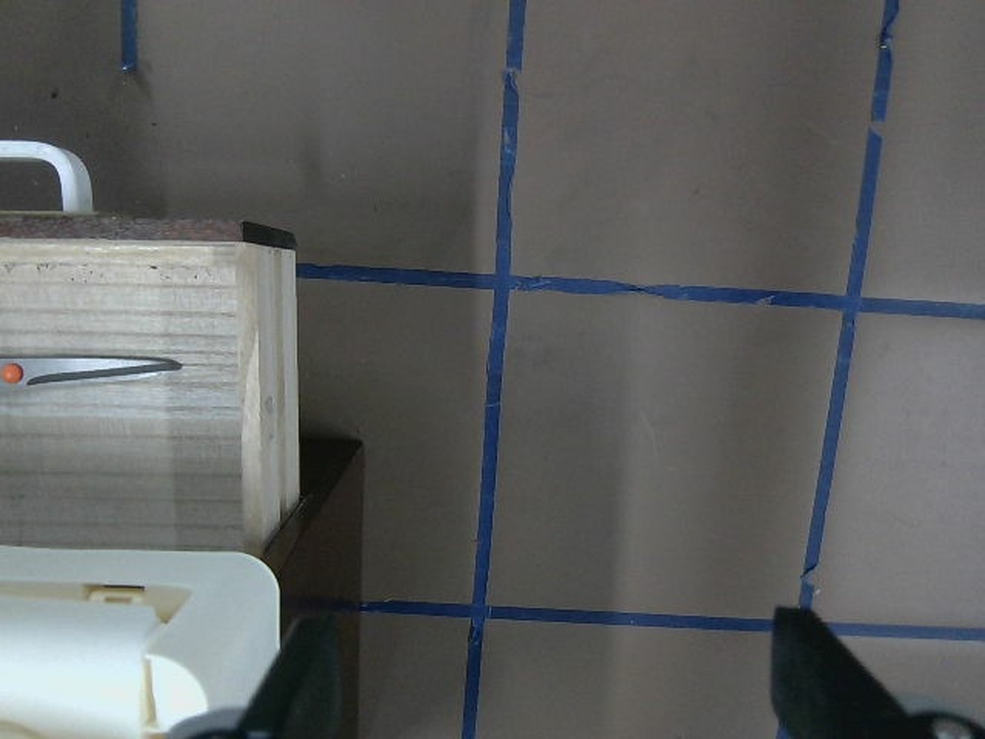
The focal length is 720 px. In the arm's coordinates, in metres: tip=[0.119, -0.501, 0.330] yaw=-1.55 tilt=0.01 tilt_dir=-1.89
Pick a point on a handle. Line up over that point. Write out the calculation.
Handle: at (73, 176)
Spot straight below the gripper: (508, 397)
Offset right in the image: about -0.219 m
Offset up in the image: about 0.137 m
Image right, in the arm's axes = (cos(yaw), sin(yaw)) = (cos(-1.55), sin(-1.55)) = (0.021, -1.000)
Image up, in the arm's axes = (-sin(yaw), cos(yaw)) = (1.000, 0.021)
Move = offset right * image right + offset up * image up = -0.219 * (0.021, -1.000) + 0.137 * (1.000, 0.021) = (0.132, 0.222) m
Target = tip + move = (0.119, -0.501) + (0.132, 0.222) = (0.251, -0.279) m
Length of the move = sqrt(0.132^2 + 0.222^2) = 0.258 m
Lined up to begin with (within 0.02 m)? 0.258 >= 0.02, so no
